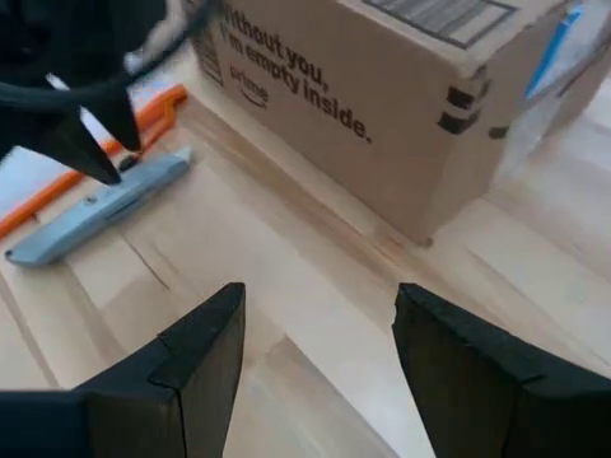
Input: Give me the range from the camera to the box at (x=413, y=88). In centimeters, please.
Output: Around 20.9 centimeters.
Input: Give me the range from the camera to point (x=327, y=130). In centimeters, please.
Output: Around 29.5 centimeters.
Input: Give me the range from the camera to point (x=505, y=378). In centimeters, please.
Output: Around 6.3 centimeters.
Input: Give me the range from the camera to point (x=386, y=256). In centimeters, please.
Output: Around 30.2 centimeters.
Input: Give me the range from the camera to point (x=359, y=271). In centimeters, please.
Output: Around 29.6 centimeters.
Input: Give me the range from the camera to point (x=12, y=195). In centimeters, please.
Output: Around 34.7 centimeters.
